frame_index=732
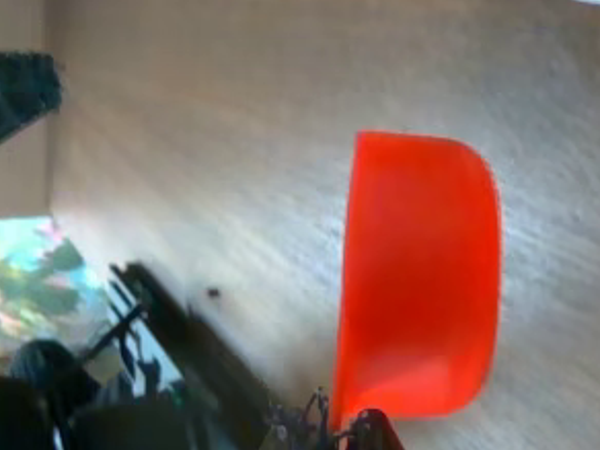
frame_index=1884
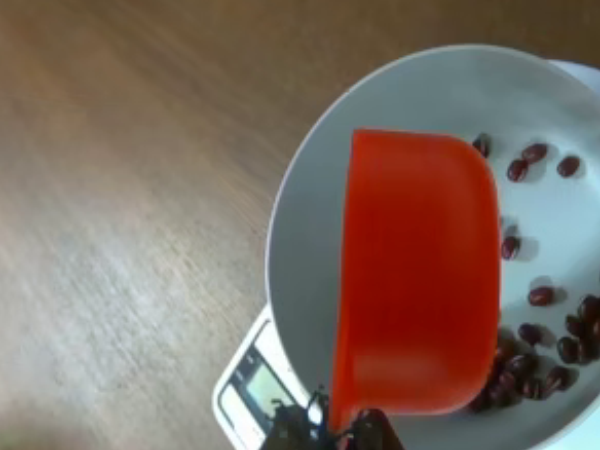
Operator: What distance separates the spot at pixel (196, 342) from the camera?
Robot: 0.356 metres.
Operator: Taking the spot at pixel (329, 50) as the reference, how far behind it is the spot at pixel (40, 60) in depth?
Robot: 0.168 metres.
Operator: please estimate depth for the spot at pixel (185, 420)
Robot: 0.352 metres.
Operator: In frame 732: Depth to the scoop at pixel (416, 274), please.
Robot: 0.104 metres.
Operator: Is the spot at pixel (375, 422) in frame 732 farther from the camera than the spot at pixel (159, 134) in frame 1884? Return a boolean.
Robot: False
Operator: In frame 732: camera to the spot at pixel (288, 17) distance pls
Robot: 0.314 metres.
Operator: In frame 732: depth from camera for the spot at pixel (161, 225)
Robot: 0.495 metres.
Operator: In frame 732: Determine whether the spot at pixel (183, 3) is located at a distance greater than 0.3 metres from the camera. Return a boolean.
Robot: True
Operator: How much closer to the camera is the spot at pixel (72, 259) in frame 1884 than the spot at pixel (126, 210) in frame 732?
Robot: 0.135 metres.
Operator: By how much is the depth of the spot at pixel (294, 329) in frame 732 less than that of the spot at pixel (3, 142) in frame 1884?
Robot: 0.180 metres.
